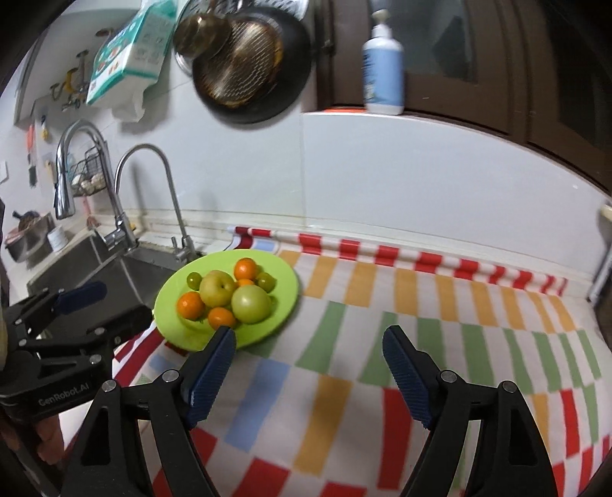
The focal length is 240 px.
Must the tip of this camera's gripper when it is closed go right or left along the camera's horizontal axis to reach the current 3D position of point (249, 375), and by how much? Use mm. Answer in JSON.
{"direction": "left", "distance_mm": 66}

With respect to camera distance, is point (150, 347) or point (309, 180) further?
point (309, 180)

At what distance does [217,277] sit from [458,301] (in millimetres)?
352

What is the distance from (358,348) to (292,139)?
326 mm

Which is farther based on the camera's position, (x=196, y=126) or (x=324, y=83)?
(x=196, y=126)

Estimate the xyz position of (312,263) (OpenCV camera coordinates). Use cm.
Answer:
(0.6, 0.0, 41.0)

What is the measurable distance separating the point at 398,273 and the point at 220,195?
378 millimetres

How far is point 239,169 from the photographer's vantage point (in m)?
0.407

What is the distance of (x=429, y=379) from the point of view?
7.0cm

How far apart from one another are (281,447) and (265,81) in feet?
1.457

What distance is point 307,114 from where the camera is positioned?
0.317m

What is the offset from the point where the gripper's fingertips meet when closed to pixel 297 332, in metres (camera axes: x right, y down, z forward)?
(-0.017, 0.049, 0.156)

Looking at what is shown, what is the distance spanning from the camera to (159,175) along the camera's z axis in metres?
0.475

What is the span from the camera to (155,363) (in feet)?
0.757

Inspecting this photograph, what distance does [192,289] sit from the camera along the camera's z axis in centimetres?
34.6

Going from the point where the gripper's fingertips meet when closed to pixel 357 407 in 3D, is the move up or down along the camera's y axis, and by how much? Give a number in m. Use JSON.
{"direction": "down", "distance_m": 0.106}

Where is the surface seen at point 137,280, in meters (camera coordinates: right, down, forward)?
(-0.377, 0.037, 0.415)

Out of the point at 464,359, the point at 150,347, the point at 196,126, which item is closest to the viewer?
the point at 464,359

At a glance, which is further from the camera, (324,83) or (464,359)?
(324,83)

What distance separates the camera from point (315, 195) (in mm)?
393

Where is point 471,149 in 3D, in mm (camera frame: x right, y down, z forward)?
(243, -171, 262)

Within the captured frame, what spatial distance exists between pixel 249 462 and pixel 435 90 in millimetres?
560

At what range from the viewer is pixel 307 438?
0.174 m

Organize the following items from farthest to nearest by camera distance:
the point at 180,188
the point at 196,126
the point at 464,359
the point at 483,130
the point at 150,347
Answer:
the point at 180,188, the point at 196,126, the point at 483,130, the point at 150,347, the point at 464,359

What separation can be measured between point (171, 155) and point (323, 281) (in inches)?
17.35

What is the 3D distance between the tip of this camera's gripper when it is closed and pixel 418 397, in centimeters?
7.3

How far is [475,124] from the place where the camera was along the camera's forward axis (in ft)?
0.927
